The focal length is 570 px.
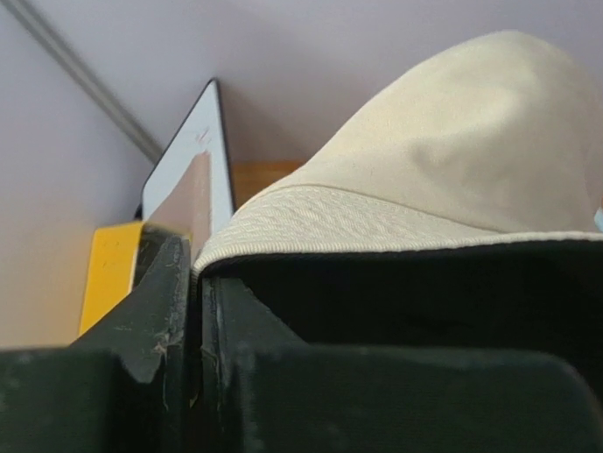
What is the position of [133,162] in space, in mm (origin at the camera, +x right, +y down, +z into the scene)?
(-322, -122, 1041)

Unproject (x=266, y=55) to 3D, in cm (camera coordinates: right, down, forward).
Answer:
(-4.9, -23.4, 76.4)

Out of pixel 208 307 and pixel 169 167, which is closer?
pixel 208 307

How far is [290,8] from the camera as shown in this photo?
68.3 centimetres

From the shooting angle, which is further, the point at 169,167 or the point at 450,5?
the point at 169,167

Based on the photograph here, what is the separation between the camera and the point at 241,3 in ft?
2.285

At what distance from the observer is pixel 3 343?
819mm

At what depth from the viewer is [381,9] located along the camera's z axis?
649 millimetres

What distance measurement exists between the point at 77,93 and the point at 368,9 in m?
0.535

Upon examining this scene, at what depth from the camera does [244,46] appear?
0.762 meters

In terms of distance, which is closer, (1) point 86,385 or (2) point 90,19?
(1) point 86,385

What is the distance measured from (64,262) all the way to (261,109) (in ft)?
1.375

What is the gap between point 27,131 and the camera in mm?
842

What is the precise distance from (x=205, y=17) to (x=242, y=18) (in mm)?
57

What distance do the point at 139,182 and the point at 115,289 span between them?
0.357 metres

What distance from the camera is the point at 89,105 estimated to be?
94.4 cm

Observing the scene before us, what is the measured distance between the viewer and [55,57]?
0.873 m
